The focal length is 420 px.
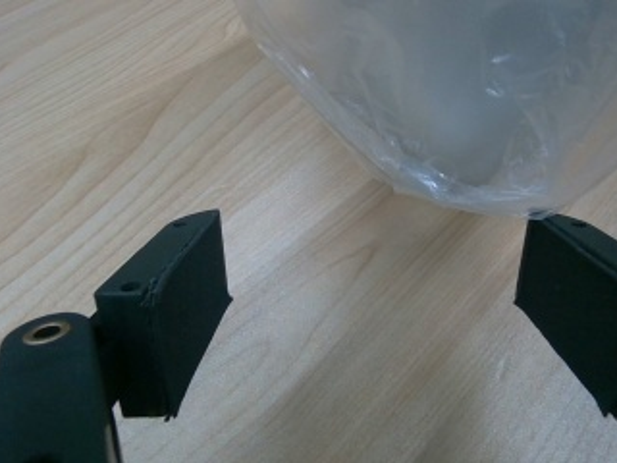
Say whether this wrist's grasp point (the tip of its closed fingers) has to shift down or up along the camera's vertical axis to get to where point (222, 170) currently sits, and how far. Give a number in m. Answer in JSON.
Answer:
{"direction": "up", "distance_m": 0.027}

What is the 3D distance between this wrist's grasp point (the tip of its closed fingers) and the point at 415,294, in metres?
0.04

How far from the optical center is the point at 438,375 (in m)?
0.12

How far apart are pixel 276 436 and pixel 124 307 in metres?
0.07

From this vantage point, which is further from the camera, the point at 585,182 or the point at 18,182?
the point at 18,182

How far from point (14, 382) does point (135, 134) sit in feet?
0.51

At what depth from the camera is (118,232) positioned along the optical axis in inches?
6.51

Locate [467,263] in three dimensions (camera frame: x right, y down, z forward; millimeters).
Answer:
(54, 11, 138)

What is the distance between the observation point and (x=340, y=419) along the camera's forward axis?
11.7 cm

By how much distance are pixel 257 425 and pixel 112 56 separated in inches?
8.28

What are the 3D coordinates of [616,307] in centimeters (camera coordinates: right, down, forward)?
(5.3, 1.3, 6.8)

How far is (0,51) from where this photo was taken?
0.826 feet

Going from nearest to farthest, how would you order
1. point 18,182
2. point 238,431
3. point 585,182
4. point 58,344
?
point 58,344
point 238,431
point 585,182
point 18,182

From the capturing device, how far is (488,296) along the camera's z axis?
131 millimetres

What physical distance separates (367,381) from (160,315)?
2.77 inches

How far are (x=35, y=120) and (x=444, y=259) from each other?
201 mm

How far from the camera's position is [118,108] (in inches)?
8.20

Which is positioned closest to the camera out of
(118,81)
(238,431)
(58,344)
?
(58,344)

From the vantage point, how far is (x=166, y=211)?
0.552 feet

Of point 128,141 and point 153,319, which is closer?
point 153,319

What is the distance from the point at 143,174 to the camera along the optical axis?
181 mm

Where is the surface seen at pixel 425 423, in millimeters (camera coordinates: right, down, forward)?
(32, 53, 114)

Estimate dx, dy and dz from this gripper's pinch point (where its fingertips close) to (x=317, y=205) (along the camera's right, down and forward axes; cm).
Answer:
(-1.5, -1.2, 5.0)

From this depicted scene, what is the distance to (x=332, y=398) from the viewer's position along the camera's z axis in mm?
121

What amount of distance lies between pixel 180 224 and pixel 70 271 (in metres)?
0.08

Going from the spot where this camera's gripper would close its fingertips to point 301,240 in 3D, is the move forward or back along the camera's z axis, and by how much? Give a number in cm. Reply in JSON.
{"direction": "forward", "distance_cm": 4.2}

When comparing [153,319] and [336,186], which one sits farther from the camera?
[336,186]
